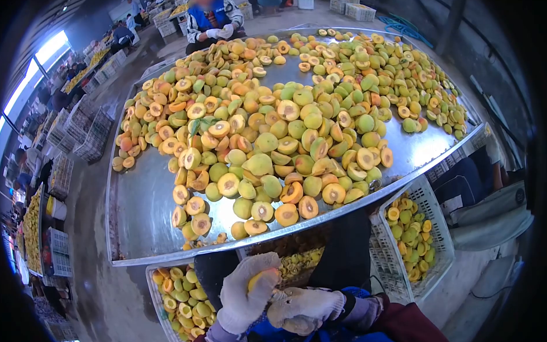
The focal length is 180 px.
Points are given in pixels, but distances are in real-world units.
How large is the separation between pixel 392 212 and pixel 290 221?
1.778 feet

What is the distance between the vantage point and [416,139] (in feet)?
1.879

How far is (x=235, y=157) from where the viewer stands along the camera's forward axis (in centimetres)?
51.6

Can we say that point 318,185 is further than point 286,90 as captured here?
No

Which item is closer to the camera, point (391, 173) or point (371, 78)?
point (391, 173)

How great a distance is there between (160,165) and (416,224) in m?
1.200

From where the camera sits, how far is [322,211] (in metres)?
0.505

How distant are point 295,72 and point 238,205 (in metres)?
0.663

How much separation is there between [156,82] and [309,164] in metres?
0.717

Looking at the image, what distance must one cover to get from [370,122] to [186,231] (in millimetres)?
682

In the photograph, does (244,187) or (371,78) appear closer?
(244,187)

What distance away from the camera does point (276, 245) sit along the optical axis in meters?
0.723

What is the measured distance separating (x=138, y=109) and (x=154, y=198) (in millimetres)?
404

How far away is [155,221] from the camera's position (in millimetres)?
509

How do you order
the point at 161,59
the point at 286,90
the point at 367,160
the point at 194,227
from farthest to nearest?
the point at 161,59, the point at 286,90, the point at 367,160, the point at 194,227

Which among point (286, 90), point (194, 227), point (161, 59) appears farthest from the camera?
point (161, 59)

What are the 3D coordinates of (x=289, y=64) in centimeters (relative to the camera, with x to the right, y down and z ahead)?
(8.7, -53.7, 78.1)

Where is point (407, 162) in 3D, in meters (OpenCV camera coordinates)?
(0.512, -0.032, 0.539)

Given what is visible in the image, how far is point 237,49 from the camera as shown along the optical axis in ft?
2.405

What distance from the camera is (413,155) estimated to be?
1.817ft

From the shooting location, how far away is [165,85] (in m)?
0.602

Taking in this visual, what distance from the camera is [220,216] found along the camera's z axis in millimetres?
515

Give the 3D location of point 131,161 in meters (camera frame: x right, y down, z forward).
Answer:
(-0.612, -0.040, 0.588)
